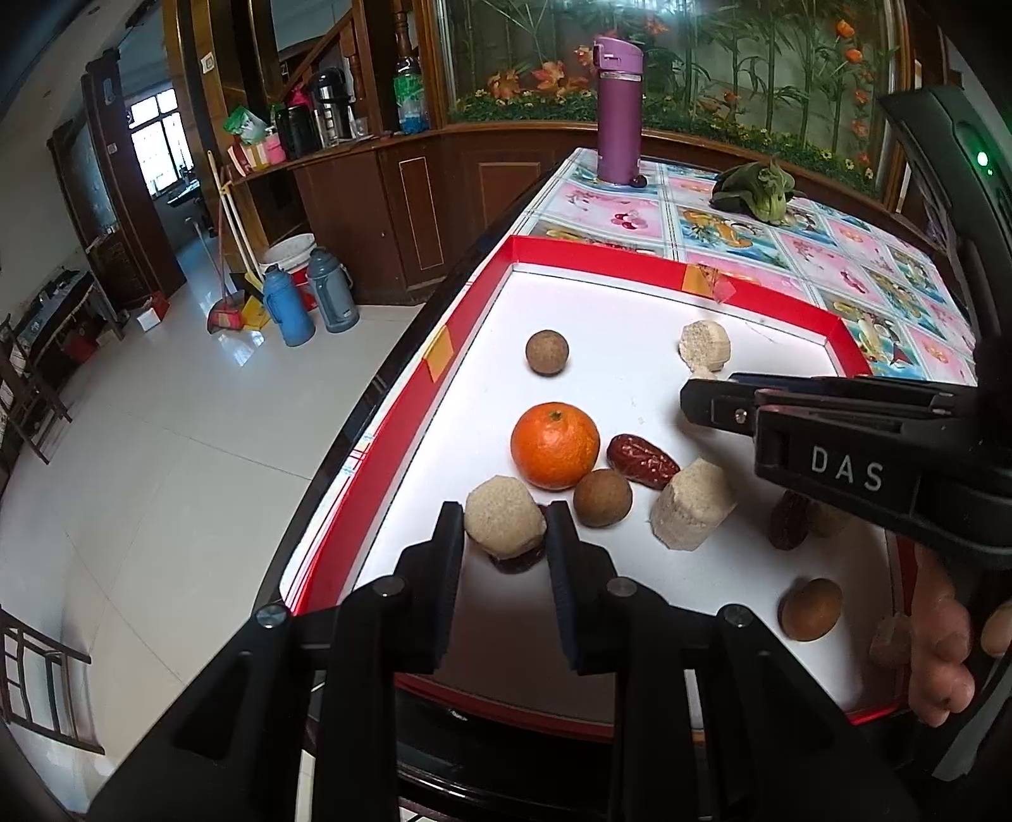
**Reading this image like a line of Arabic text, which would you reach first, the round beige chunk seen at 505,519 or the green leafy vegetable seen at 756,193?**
The green leafy vegetable

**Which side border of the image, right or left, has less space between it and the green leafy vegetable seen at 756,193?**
Right

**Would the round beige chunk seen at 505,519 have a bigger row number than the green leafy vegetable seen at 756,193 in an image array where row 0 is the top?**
Yes

